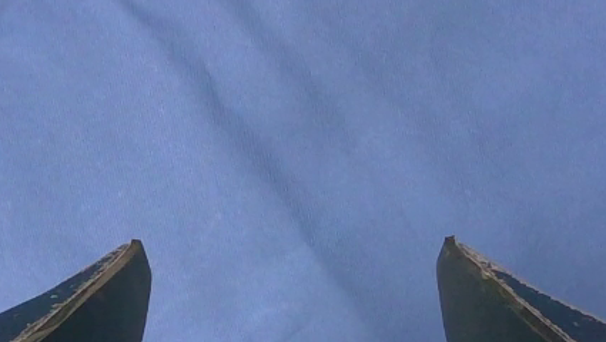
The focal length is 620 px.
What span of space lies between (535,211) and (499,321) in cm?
13.9

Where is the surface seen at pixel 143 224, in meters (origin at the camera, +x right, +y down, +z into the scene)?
(-0.062, 0.021, 0.238)

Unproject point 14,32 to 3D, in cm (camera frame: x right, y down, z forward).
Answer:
(-11.5, -5.5, 24.5)

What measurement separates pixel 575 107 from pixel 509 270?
66 millimetres

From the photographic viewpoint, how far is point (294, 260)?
0.771ft

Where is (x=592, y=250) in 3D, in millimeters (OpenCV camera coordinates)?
(108, 30, 230)

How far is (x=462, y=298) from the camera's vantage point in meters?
0.13

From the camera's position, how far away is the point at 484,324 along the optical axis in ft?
0.37

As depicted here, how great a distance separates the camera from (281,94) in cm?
23.9

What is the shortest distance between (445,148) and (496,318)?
0.14m

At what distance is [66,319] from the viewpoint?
0.10 metres

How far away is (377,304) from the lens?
9.15 inches

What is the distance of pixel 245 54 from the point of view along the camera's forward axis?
240 millimetres

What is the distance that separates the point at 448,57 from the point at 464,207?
0.06 meters

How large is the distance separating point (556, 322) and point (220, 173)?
0.534 feet

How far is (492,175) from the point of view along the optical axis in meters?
0.23

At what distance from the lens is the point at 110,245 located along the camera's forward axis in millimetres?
239
